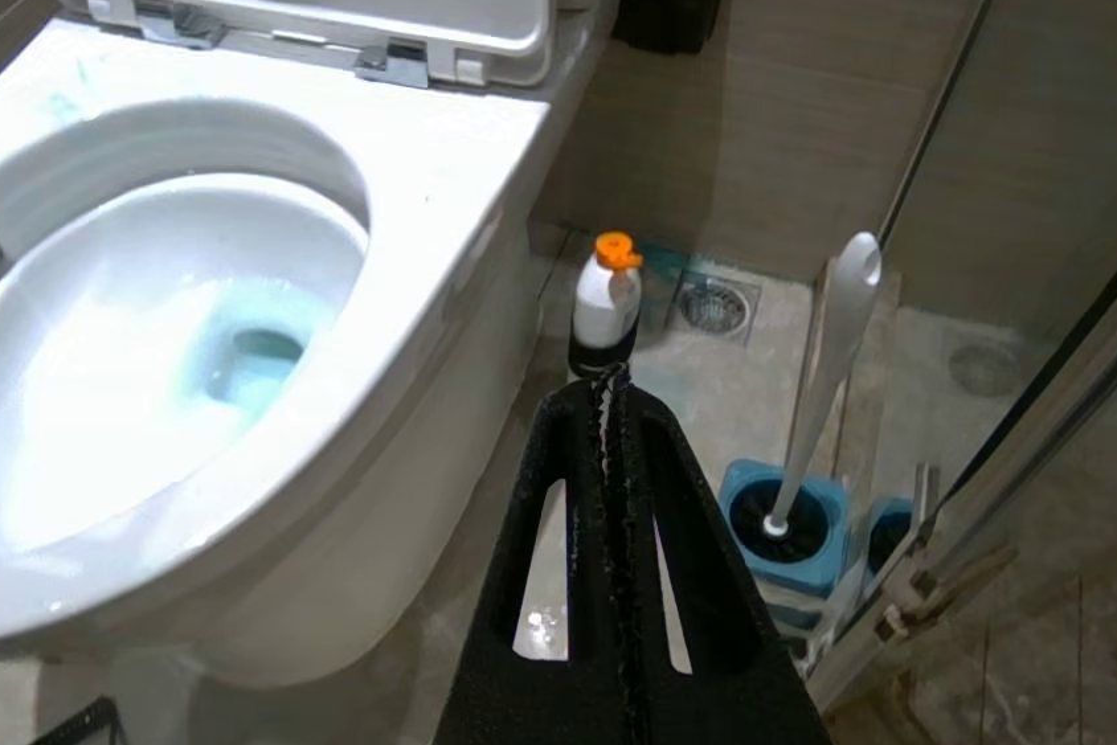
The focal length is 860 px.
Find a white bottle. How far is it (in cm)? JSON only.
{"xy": [609, 282], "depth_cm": 73.5}
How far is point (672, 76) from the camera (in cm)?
91.2
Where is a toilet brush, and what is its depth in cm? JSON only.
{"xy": [785, 507], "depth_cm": 66.6}
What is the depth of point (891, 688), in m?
0.765
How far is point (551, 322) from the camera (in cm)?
103.2
